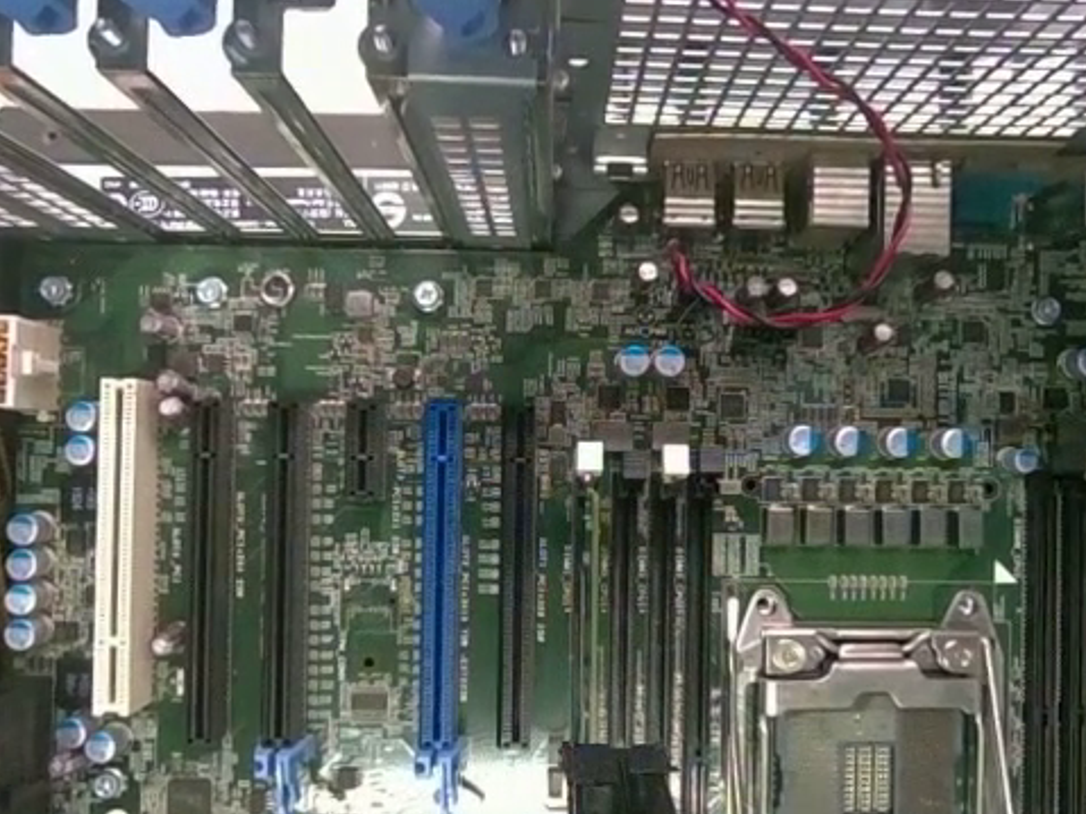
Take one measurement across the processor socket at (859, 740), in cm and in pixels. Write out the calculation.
Real span: about 7.7 cm
Endpoints: (726, 739), (1005, 742)
Span in pixels = sqrt((1005 - 726)^2 + (742 - 739)^2) = 279 px
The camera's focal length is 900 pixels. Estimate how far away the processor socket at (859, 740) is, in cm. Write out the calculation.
Depth = focal length * real span / span in pixels = 900 * 7.7 / 279 = 24.8 cm
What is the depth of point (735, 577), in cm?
24.7
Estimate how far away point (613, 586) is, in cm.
24.6
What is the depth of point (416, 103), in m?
0.147
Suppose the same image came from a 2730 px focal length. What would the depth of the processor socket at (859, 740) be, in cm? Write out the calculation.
Depth = focal length * real span / span in pixels = 2730 * 7.7 / 279 = 75.3 cm
